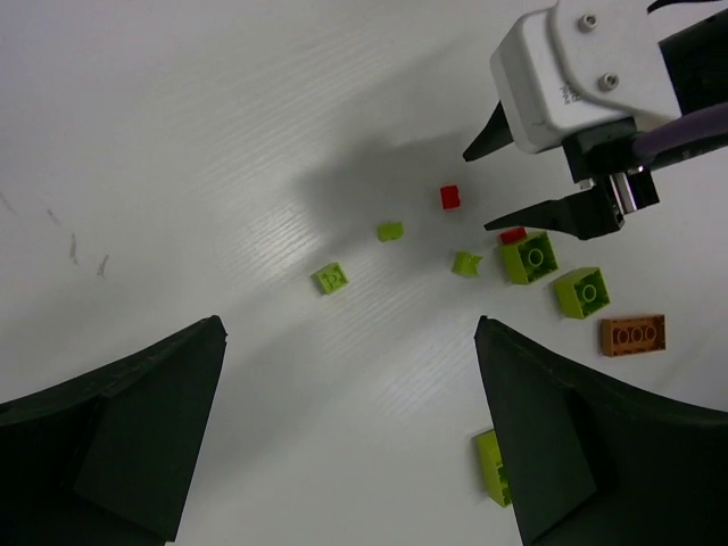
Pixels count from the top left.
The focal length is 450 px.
Question: If you scanned the image starting at its left edge, which would you reach last, the green brick @ (x=582, y=292) or the tiny red plastic lego brick @ (x=448, y=192)? Answer in JSON.
Answer: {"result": "the green brick"}

Question: Suppose the picture is mirrored top-to-bottom. Is the tiny red plastic lego brick @ (x=448, y=192) then to the right or left of the green brick @ (x=582, y=292)? Answer in JSON.
Answer: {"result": "left"}

Question: If someone meant to list the small square yellow-green lego brick @ (x=332, y=279) and the orange-brown brick @ (x=638, y=334) from right to left but mistakenly went left to right, which would they name first, the small square yellow-green lego brick @ (x=332, y=279) or the orange-brown brick @ (x=638, y=334)? Answer in JSON.
Answer: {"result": "the small square yellow-green lego brick"}

Question: To make the centring error on the orange-brown brick @ (x=638, y=334) worse, should the camera be rotated right or left? Answer in JSON.
Answer: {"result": "left"}

